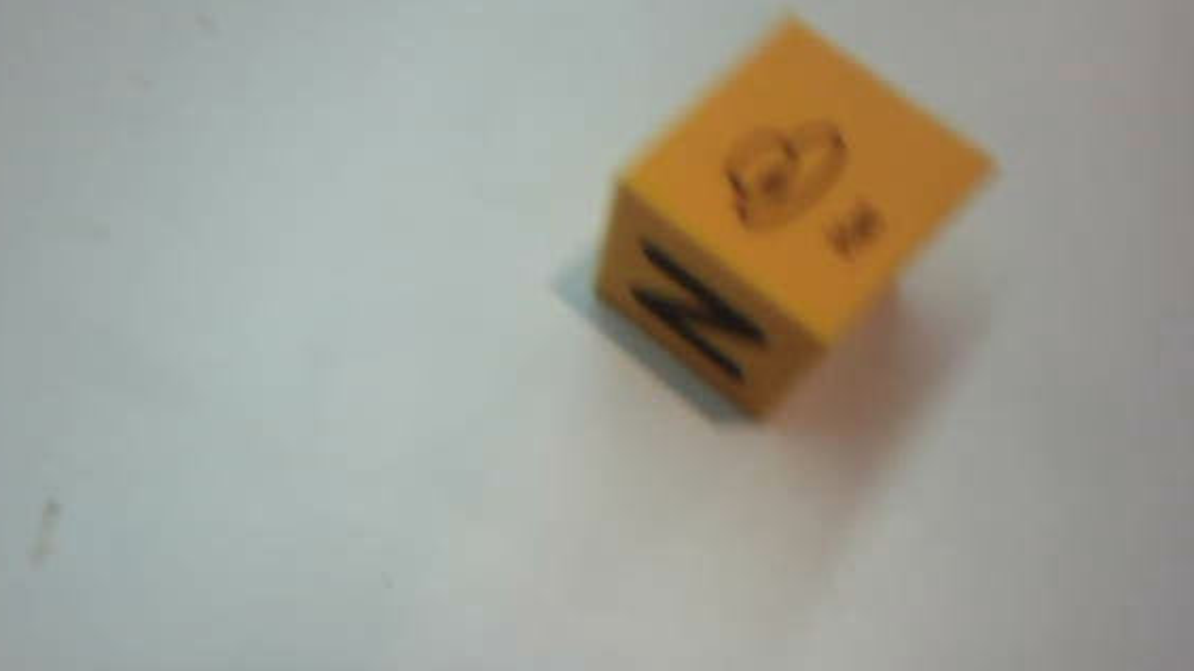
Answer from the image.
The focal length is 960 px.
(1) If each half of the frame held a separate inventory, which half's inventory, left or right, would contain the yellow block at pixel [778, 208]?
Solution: right
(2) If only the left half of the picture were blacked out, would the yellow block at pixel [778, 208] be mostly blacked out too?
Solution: no
